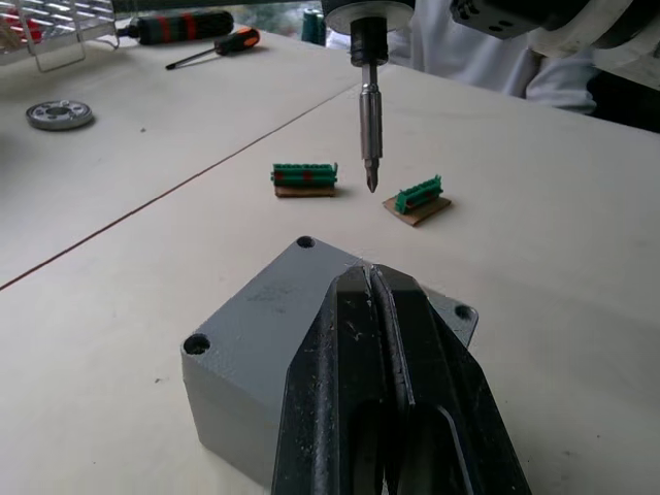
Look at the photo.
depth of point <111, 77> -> Somewhere near 42.6 cm.
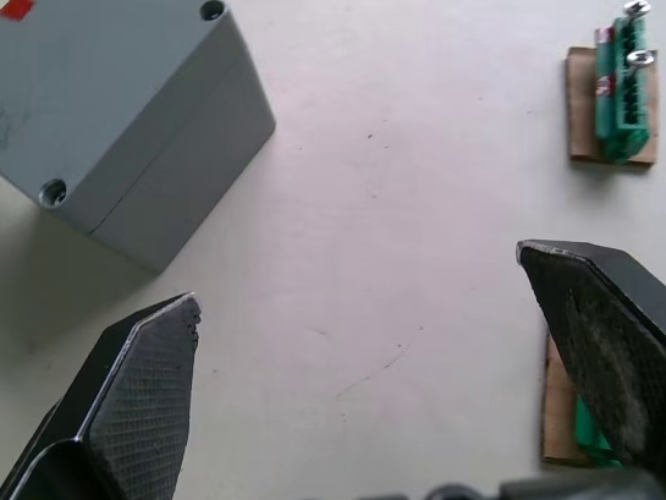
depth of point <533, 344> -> Somewhere near 15.6 cm.
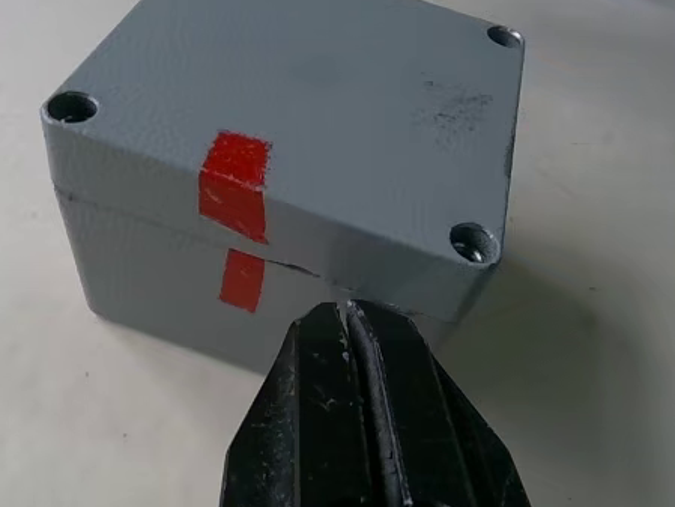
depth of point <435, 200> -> Somewhere near 10.0 cm.
